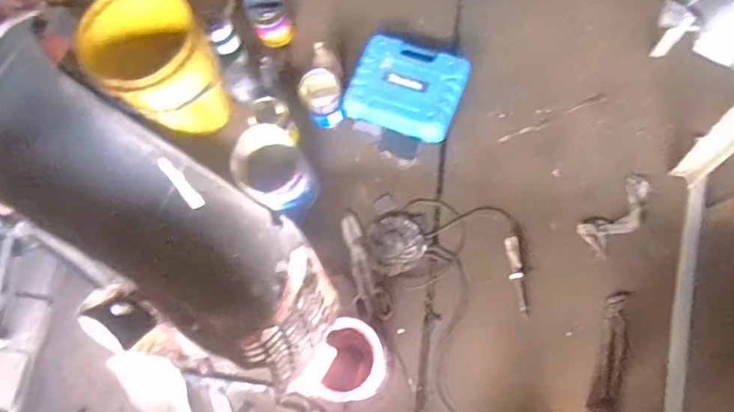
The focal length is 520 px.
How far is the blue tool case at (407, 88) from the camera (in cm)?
137.9
